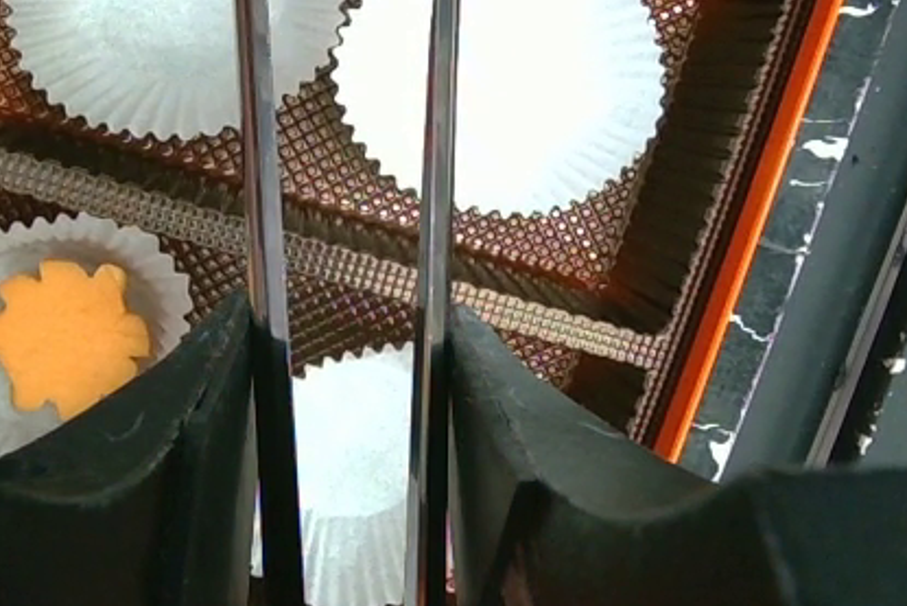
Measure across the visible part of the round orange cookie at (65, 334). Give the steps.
Actual span ~ 3.6 cm
Edges: (4, 366), (125, 304)
Apparent span = sqrt((125 - 4)**2 + (366 - 304)**2) = 136 px
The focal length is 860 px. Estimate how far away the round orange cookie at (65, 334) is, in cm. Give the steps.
Depth = focal length * actual span / apparent span = 860 * 3.6 / 136 = 22.8 cm
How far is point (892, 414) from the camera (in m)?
0.273
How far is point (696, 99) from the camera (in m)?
0.226
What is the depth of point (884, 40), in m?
0.254
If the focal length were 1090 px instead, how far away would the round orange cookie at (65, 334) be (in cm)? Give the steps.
Depth = focal length * actual span / apparent span = 1090 * 3.6 / 136 = 28.9 cm
